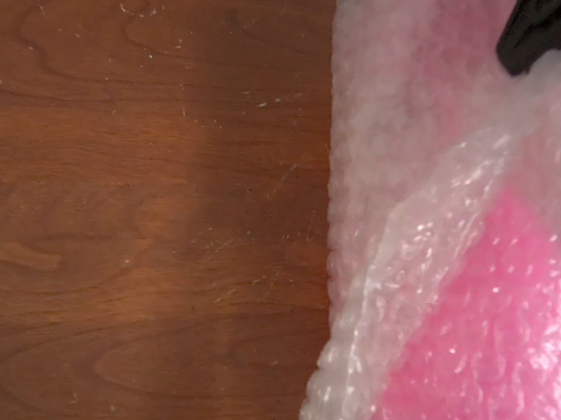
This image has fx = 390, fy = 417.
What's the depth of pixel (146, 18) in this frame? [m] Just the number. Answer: 0.206
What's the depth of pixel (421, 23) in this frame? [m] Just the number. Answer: 0.129
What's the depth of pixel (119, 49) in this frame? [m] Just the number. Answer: 0.202
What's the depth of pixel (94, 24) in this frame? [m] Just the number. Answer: 0.205
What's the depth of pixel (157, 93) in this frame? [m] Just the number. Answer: 0.198
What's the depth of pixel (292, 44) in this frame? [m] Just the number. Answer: 0.207
